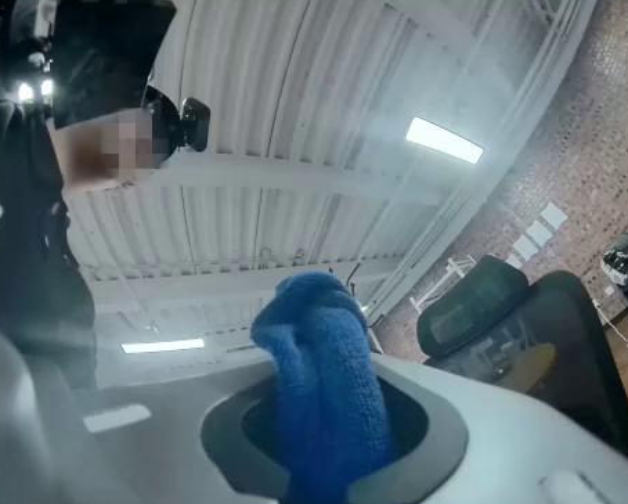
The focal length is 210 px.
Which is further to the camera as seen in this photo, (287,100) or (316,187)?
(316,187)

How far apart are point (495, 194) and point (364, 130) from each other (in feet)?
6.715

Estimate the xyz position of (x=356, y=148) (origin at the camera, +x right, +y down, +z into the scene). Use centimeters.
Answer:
(41.2, -105.4, 195.7)

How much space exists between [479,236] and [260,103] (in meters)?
3.125

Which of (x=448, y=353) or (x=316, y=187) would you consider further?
(x=316, y=187)

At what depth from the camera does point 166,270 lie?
7.875 feet

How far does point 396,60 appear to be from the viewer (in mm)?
1325

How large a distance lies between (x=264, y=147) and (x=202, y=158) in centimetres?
53.1

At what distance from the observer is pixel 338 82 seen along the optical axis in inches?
55.79

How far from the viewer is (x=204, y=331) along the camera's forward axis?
3762mm

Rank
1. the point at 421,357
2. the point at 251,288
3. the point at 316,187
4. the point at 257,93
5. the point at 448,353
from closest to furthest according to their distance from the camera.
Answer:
the point at 448,353, the point at 257,93, the point at 316,187, the point at 251,288, the point at 421,357

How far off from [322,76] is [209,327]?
13.751 ft

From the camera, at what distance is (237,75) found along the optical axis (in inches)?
47.55

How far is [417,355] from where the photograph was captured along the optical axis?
11.903 feet

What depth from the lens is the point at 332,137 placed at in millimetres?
1812

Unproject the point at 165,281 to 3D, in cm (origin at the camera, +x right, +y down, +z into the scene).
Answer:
(-189.8, 37.5, 240.0)

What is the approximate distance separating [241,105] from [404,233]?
9.772 ft

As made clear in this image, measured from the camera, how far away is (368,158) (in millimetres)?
2077

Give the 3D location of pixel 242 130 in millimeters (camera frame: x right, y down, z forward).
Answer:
(-600, -980, 1542)

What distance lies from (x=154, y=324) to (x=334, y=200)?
11.785ft

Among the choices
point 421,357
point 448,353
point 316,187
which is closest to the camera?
point 448,353

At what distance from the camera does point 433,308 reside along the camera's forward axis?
592mm

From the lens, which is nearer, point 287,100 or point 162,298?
point 287,100
